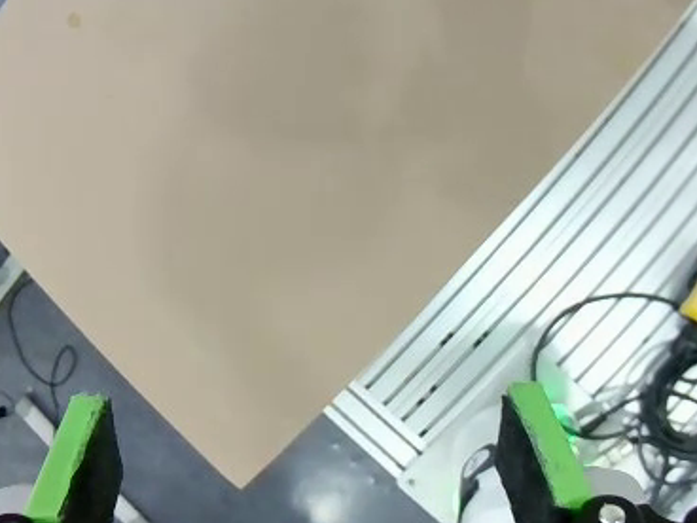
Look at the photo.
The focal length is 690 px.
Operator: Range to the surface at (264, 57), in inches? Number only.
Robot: 26.4
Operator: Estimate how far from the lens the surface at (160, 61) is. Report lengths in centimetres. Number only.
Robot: 69.0
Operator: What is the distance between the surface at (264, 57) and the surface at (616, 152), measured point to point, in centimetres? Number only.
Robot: 41.2
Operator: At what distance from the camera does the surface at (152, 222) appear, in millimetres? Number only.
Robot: 711
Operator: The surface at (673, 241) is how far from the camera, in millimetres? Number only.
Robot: 751
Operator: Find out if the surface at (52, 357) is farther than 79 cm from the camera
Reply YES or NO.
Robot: YES.
